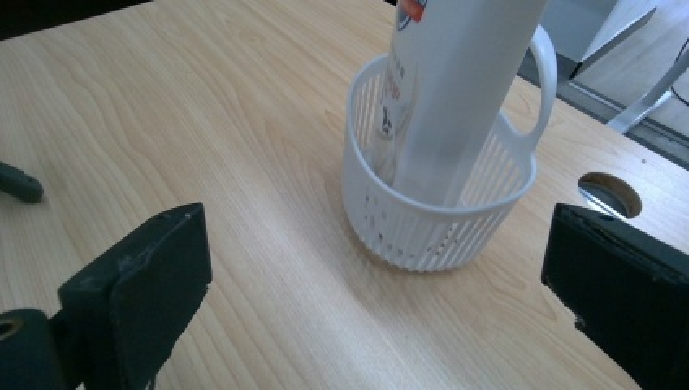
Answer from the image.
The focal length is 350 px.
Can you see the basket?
Yes.
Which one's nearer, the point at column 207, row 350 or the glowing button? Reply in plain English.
The camera can't see the glowing button from here.
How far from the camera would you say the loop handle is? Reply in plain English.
In this image, the depth of the loop handle is roughly 0.169 m.
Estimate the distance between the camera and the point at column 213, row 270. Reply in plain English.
Looking through the camera, the point at column 213, row 270 is about 0.243 m away.
